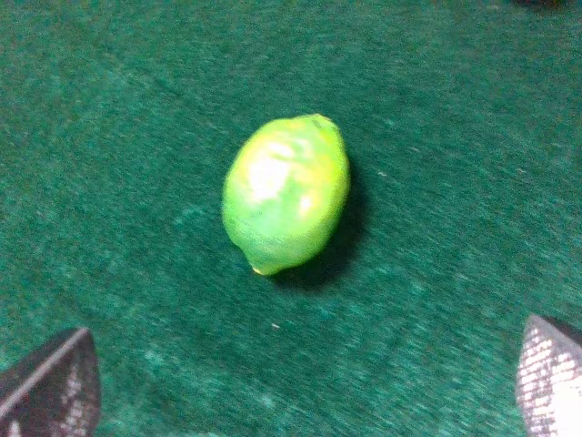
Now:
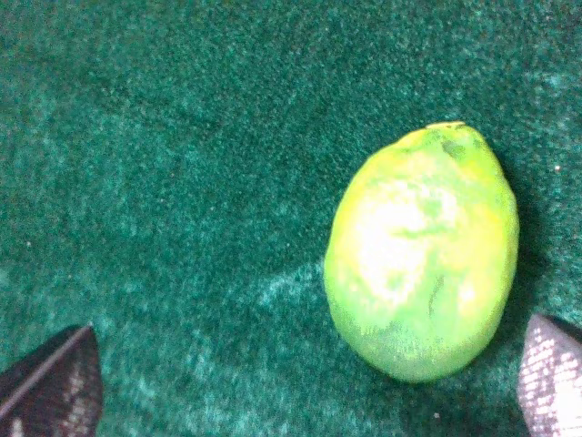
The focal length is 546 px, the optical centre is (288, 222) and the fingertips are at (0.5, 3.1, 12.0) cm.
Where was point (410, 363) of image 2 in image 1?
[265, 241]
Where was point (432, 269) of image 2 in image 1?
[290, 181]
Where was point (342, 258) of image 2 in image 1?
[238, 168]
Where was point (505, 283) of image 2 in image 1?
[329, 207]
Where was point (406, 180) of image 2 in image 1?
[288, 132]
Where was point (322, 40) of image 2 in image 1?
[261, 63]
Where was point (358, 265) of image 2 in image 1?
[248, 172]
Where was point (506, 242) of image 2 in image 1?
[335, 182]
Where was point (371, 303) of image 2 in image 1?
[250, 195]
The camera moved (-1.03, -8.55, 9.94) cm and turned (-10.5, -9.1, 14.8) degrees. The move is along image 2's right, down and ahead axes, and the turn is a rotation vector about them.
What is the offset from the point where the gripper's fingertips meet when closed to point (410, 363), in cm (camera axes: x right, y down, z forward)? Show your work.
In image 1: (265, 241)
Lens distortion: small
Corrected for the turn = (265, 241) rotated by (10.5, 9.1, -14.8) degrees = (344, 135)
Shift in y = 135 - 363 = -228 px
Pixels from centre = 135 - 222 = -87 px
Depth = (focal length × move down - pixels from centre × move ahead) / shift = (546 × (-8.55) - (-87) × 9.94) / (-228) = (-4668.3 - (-864.78)) / (-228) = -3803.52 / (-228) = 16.7 cm
Right of the camera = (x - centre x) × depth / focal length = (410 - 288) × 16.7 / 546 = 3.7 cm
Down from the camera = (y - centre y) × depth / focal length = (363 - 222) × 16.7 / 546 = 4.3 cm
Offset = (right, down, depth) - fingertips = (3.7, 4.3, 16.7) - (0.5, 3.1, 12.0) = (3.2, 1.2, 4.7) cm
Would closing now pinch that exact spot? no
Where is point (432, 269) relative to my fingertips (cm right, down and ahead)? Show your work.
In image 1: (290, 181)
Lens distortion: small
Corrected for the turn = (290, 181) rotated by (10.5, 9.1, -14.8) degrees = (354, 67)
Shift in y = 67 - 269 = -202 px
Pixels from centre = 67 - 222 = -155 px
Depth = (focal length × move down - pixels from centre × move ahead) / shift = (546 × (-8.55) - (-155) × 9.94) / (-202) = (-4668.3 - (-1540.7)) / (-202) = -3127.6 / (-202) = 15.5 cm
Right of the camera = (x - centre x) × depth / focal length = (432 - 288) × 15.5 / 546 = 4.1 cm
Down from the camera = (y - centre y) × depth / focal length = (269 - 222) × 15.5 / 546 = 1.3 cm
Offset = (right, down, depth) - fingertips = (4.1, 1.3, 15.5) - (0.5, 3.1, 12.0) = (3.6, -1.8, 3.5) cm
Would closing now pinch that exact spot? no
